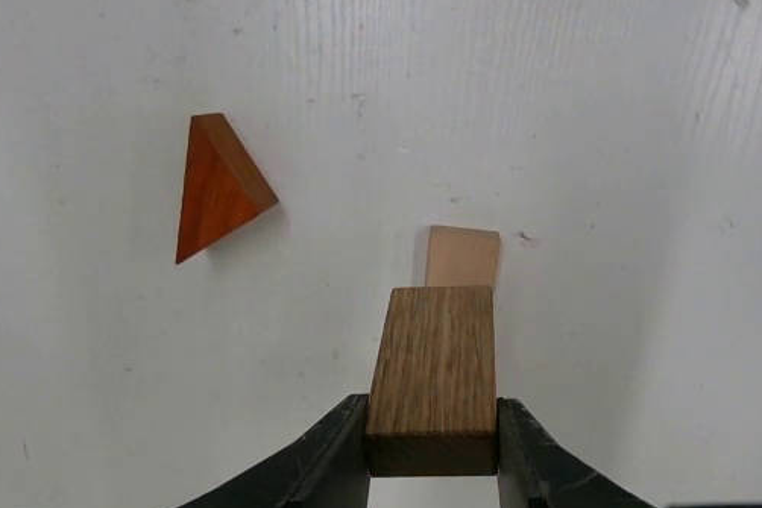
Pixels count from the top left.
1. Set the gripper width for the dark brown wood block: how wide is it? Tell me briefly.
Best guess: 2.9 centimetres.
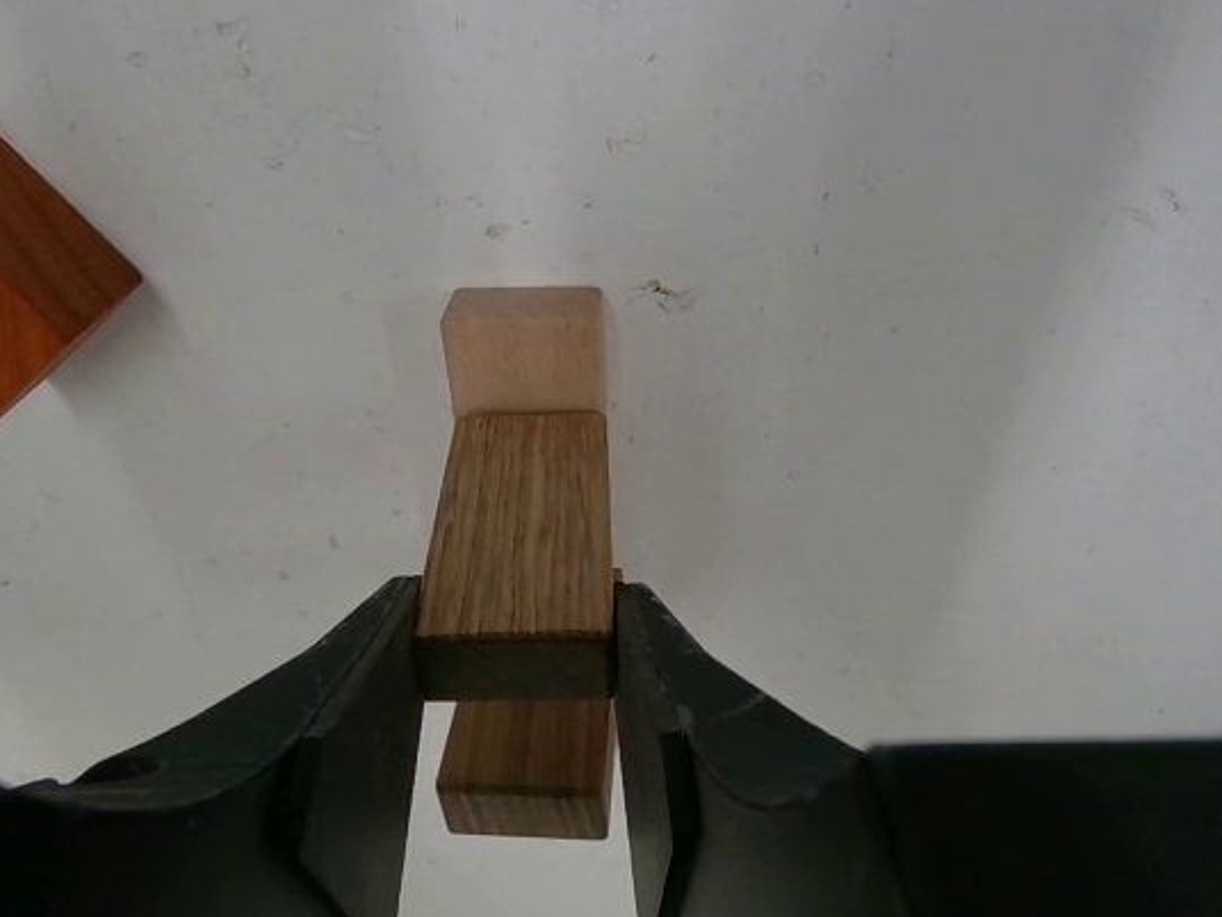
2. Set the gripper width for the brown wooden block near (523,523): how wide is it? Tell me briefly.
Best guess: 2.8 centimetres.
